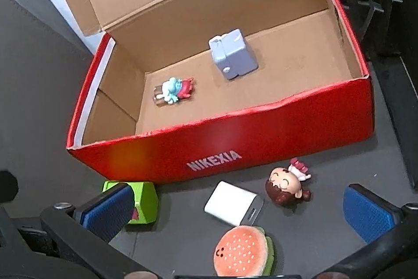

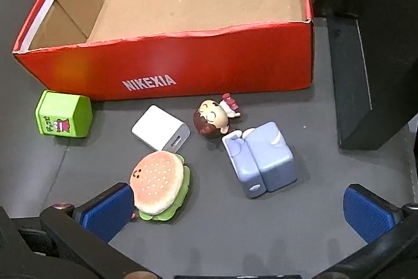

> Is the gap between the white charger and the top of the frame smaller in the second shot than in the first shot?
Yes
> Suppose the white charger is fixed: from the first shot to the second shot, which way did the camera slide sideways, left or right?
Right
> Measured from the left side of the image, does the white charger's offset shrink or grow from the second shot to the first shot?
Grow
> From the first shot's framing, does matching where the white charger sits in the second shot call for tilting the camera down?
Yes
